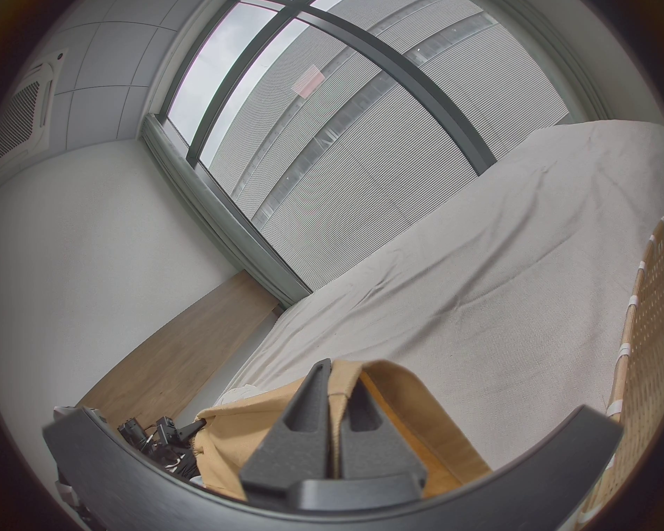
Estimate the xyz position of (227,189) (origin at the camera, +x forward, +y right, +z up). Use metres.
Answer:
(1.297, -0.856, 0.620)

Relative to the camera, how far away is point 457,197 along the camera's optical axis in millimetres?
648

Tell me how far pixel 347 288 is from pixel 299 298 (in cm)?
63.8

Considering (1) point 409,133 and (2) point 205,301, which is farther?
(2) point 205,301

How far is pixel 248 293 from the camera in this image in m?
1.257

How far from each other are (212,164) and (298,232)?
1.016 meters

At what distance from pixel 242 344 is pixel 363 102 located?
162.8cm

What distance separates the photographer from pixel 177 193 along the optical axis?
4.025 feet

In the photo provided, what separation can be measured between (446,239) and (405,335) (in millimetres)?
322

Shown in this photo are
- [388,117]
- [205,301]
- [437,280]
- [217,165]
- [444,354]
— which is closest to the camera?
[444,354]

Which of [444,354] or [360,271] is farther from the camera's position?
[360,271]

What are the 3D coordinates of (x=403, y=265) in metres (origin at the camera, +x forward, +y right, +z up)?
(0.540, 0.221, -0.001)

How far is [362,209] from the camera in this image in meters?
1.027

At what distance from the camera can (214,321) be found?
0.975m

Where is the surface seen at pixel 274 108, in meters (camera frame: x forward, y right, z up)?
(0.921, -0.374, 1.023)

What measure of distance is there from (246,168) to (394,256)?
1.210 meters

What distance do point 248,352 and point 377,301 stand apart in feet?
3.250

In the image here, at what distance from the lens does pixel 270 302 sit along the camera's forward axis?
1.341 metres

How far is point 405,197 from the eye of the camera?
0.924m

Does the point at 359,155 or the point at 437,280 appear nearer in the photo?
the point at 437,280

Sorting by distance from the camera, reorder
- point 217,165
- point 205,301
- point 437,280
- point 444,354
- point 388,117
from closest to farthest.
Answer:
point 444,354
point 437,280
point 388,117
point 205,301
point 217,165

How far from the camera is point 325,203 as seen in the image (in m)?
1.090

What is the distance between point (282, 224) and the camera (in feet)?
4.099
